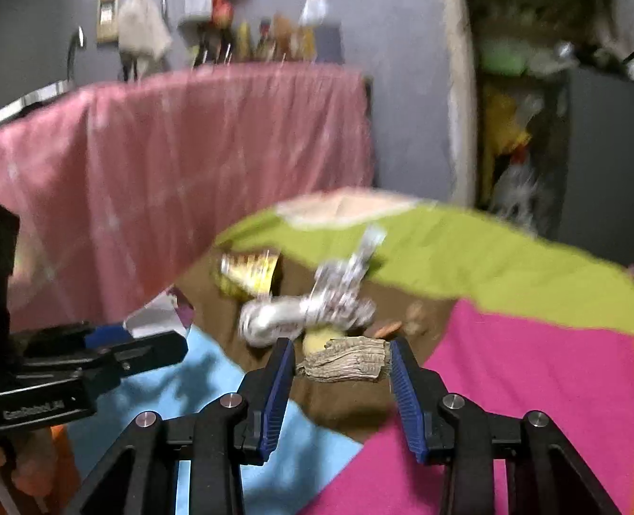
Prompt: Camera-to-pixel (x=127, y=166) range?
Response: Roughly 25.6 cm.

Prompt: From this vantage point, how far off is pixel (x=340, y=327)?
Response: Close to 20.2 cm.

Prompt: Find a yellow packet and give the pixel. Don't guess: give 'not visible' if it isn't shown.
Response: (x=250, y=268)

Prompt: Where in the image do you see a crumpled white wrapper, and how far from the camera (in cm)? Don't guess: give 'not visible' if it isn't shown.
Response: (x=312, y=309), 19.8 cm

